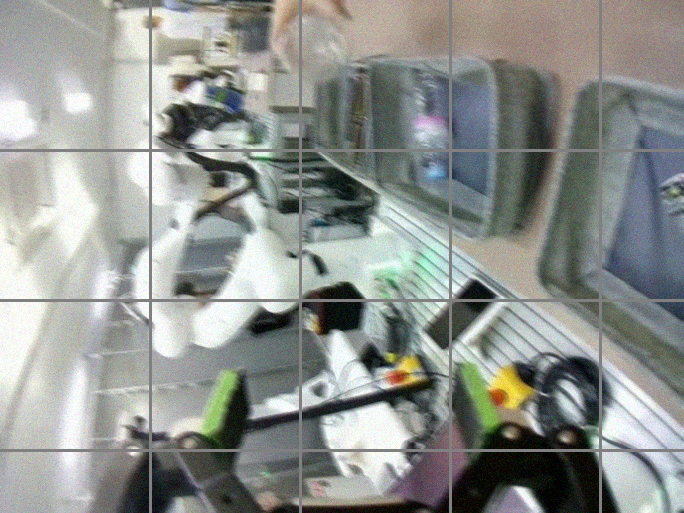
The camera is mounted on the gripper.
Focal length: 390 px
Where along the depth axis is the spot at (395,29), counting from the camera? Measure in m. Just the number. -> 0.7
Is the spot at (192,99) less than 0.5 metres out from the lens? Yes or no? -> no
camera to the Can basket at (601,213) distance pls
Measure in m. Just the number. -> 0.3
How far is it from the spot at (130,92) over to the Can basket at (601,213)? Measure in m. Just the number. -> 5.6
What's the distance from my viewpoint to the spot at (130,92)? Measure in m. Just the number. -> 4.4
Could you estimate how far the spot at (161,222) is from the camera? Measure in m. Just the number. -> 4.8
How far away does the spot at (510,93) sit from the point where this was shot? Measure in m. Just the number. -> 0.4
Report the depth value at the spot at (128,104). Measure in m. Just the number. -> 4.5
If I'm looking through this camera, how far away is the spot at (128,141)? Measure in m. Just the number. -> 4.6
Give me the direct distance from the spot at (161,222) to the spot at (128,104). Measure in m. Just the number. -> 1.7
